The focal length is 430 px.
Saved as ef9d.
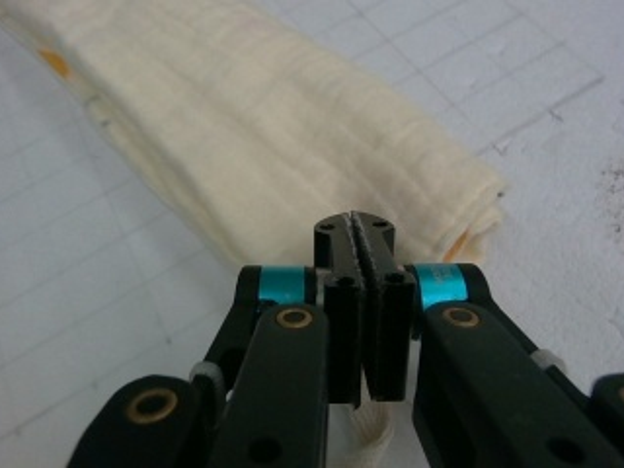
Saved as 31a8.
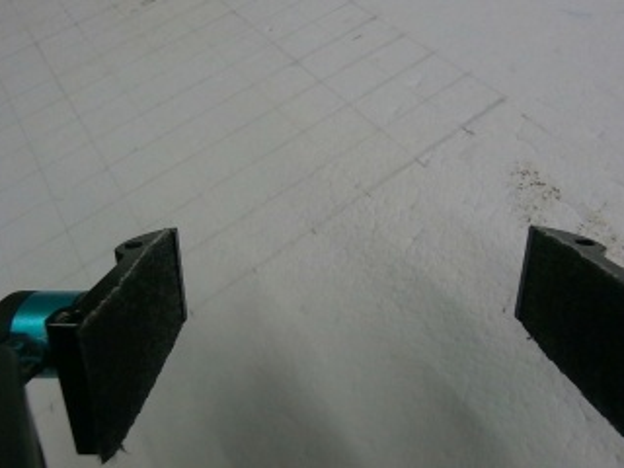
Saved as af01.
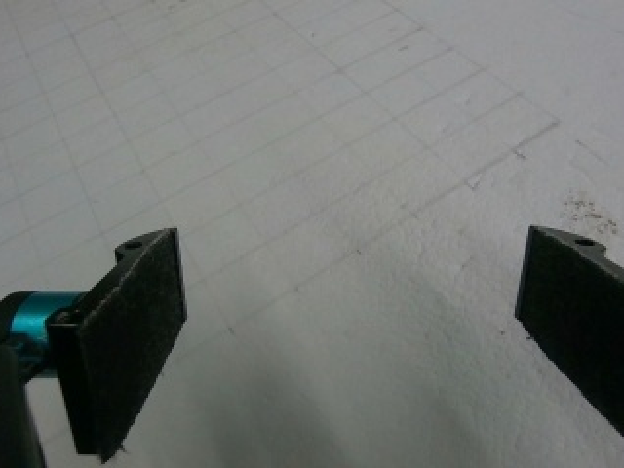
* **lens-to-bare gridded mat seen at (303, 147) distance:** 0.167 m
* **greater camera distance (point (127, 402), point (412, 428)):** point (412, 428)
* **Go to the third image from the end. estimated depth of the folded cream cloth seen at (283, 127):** 0.136 m
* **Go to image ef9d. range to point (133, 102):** 0.154 m
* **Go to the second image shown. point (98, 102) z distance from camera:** 0.195 m
